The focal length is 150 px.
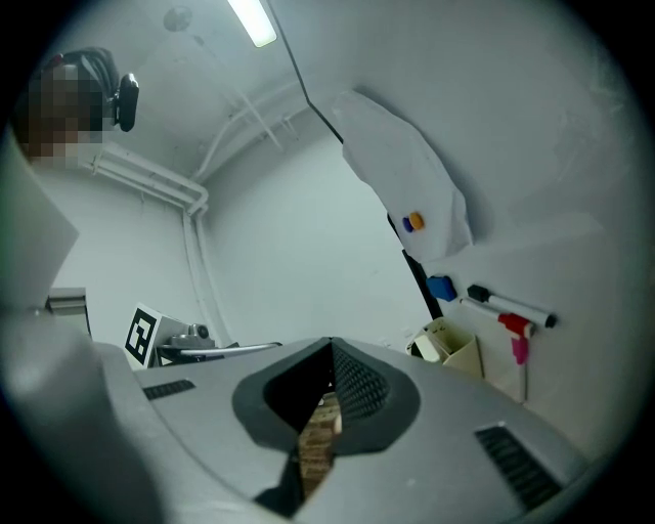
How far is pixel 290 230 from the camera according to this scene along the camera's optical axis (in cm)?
164.0

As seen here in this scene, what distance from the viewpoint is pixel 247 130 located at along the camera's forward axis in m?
1.516

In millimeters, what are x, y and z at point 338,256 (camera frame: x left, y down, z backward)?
(-100, -57, -1521)

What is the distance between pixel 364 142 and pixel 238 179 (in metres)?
2.331

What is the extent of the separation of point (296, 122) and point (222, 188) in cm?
146.5

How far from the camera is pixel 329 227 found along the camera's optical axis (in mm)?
1561

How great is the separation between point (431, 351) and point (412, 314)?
1392 millimetres

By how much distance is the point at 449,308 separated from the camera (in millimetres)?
235

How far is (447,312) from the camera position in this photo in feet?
0.818

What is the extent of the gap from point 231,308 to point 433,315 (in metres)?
2.058

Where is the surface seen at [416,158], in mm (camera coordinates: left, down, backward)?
(-101, -120, -145)

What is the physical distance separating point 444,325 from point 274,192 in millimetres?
1966

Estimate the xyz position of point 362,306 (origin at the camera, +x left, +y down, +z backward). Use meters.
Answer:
(-0.334, 0.428, -1.444)

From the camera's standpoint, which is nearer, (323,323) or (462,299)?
(462,299)

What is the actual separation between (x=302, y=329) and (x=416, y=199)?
1601 mm

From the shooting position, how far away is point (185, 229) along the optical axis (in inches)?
59.55

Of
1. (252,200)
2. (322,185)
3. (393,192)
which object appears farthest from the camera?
(252,200)

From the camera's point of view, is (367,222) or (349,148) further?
(367,222)

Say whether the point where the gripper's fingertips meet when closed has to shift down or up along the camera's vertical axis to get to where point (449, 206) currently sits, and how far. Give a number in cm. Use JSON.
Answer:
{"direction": "up", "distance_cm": 11.1}

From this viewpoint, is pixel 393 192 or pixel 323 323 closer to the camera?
pixel 393 192

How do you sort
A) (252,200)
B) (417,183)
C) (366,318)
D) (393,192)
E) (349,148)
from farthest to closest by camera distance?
(252,200), (366,318), (349,148), (393,192), (417,183)

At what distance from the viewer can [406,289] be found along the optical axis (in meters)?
1.372

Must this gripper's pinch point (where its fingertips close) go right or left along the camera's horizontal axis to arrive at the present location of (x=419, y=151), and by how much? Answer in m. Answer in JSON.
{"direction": "right", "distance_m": 0.106}

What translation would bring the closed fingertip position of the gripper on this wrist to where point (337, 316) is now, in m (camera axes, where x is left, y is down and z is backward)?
(-0.097, 0.486, -1.374)

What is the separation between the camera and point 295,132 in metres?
1.704

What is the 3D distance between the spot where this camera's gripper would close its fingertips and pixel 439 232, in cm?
18.9

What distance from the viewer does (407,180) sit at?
0.190m
